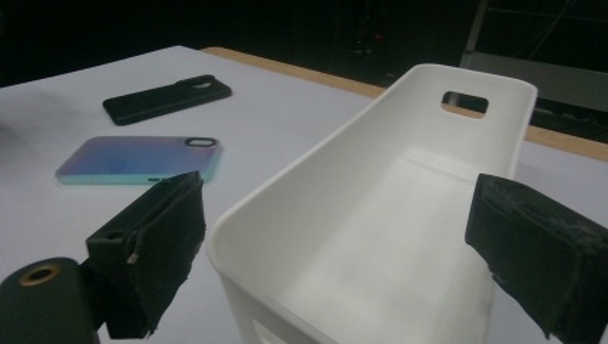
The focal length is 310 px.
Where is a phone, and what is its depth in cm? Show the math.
Position in the image: (112, 159)
Edges: (66, 160), (215, 160)
Apparent size = 215 - 66 = 149 px
True size: about 15.2 cm
Distance from the camera = focal length * true size / apparent size = 310 * 15.2 / 149 = 31.6 cm
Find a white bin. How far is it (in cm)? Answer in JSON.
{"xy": [347, 264], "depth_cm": 22.3}
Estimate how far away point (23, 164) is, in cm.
32.1
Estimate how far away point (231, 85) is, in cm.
49.6
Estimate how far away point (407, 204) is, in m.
0.273
